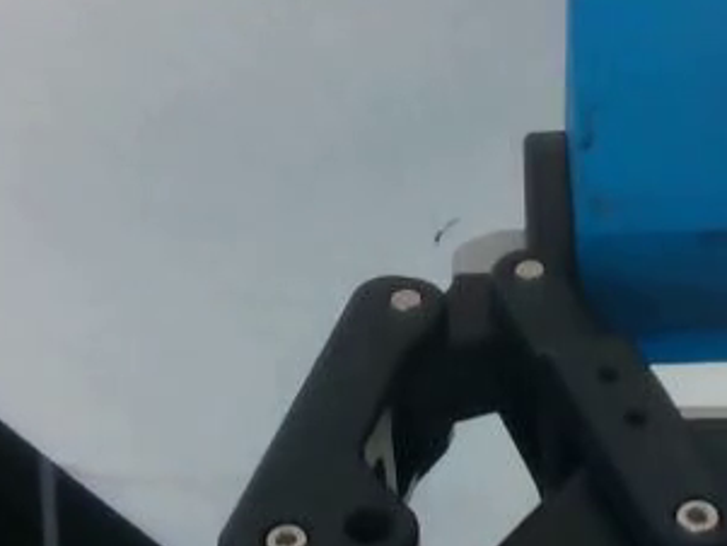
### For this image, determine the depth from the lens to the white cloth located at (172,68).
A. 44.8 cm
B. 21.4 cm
A. 44.8 cm

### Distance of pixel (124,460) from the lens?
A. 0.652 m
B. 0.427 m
A. 0.652 m

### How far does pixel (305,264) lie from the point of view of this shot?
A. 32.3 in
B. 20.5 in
B. 20.5 in

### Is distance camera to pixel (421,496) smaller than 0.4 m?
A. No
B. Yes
A. No

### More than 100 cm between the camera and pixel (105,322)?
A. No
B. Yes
A. No

